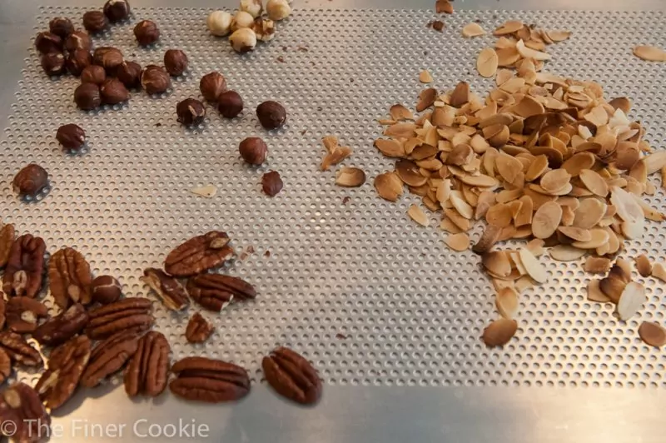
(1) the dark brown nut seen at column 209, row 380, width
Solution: 0.7 in
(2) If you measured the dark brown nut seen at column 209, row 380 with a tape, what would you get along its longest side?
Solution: 1.2 in
